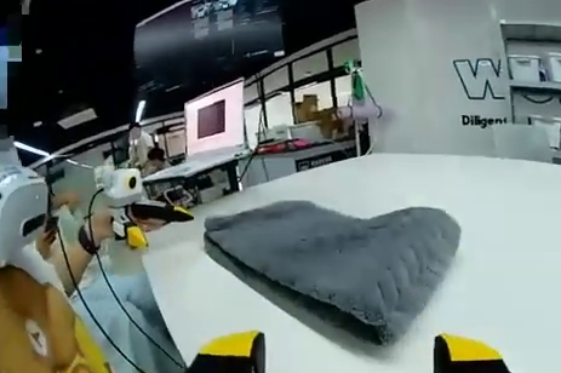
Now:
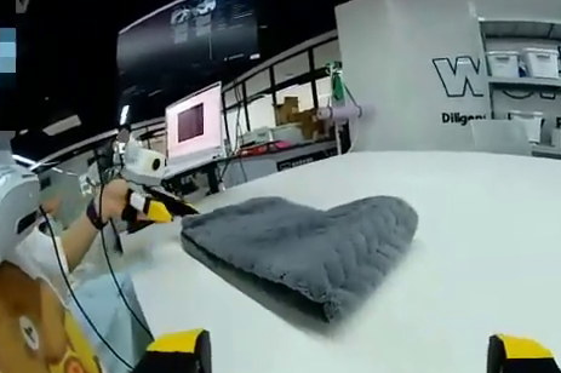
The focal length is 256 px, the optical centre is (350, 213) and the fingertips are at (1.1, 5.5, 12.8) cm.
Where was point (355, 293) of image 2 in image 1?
[408, 314]
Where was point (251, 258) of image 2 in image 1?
[290, 273]
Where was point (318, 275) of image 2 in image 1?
[372, 297]
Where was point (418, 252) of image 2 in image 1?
[460, 265]
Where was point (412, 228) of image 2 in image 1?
[455, 241]
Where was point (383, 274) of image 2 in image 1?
[432, 291]
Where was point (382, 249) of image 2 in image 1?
[431, 266]
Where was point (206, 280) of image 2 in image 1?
[236, 290]
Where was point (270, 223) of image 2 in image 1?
[304, 232]
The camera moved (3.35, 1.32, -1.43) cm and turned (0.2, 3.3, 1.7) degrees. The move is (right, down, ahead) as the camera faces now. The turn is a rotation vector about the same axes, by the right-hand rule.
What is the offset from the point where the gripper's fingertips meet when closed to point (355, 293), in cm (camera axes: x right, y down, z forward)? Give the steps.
In image 1: (408, 314)
Lens distortion: too large to triangulate
Depth ≈ 20.4 cm
Right of the camera ≈ 0.4 cm
Down from the camera ≈ 6.6 cm
Offset = (right, down, depth) − fingertips = (0.4, 6.6, 20.4) − (1.1, 5.5, 12.8) = (-0.7, 1.1, 7.6) cm
Would the fingertips close on that exact spot? no
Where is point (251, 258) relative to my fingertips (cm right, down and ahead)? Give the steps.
In image 1: (290, 273)
Lens distortion: too large to triangulate
Depth ≈ 25.2 cm
Right of the camera ≈ -10.5 cm
Down from the camera ≈ 4.7 cm
Offset = (right, down, depth) − fingertips = (-10.5, 4.7, 25.2) − (1.1, 5.5, 12.8) = (-11.6, -0.8, 12.4) cm
Would the fingertips close on that exact spot? no
